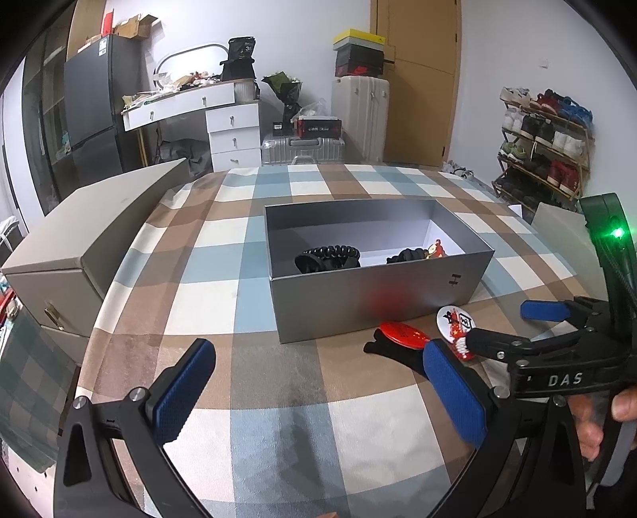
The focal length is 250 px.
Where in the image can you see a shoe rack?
(546,144)

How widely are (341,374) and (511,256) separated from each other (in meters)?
0.31

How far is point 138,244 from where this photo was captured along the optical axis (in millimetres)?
258

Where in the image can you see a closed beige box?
[92,243]

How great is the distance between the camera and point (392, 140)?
188.1 cm

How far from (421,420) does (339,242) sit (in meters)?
0.18

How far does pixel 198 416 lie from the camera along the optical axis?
126 mm

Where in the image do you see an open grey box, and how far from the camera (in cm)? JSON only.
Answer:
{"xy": [370, 297], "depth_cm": 16.3}

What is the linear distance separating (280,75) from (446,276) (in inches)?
68.06

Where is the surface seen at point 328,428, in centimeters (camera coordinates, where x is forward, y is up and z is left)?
(12.9, -9.6, -0.6)

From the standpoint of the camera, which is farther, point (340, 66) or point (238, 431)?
point (340, 66)

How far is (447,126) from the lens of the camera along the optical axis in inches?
71.42

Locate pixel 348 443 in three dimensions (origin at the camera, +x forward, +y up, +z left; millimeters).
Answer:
(121, -103, -18)

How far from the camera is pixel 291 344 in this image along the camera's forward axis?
17.6cm

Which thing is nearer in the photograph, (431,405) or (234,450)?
(234,450)

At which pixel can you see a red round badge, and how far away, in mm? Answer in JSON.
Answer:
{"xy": [404, 332], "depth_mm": 164}

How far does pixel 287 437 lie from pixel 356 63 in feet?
5.90

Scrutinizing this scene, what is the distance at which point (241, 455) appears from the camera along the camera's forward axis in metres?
0.11

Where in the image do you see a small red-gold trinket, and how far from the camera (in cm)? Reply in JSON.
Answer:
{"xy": [433, 248], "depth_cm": 17.9}

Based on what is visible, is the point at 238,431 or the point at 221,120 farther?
the point at 221,120

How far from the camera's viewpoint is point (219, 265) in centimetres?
24.2

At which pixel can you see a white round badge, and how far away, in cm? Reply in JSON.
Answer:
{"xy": [454, 320], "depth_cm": 18.5}

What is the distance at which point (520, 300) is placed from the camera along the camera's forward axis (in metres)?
0.21
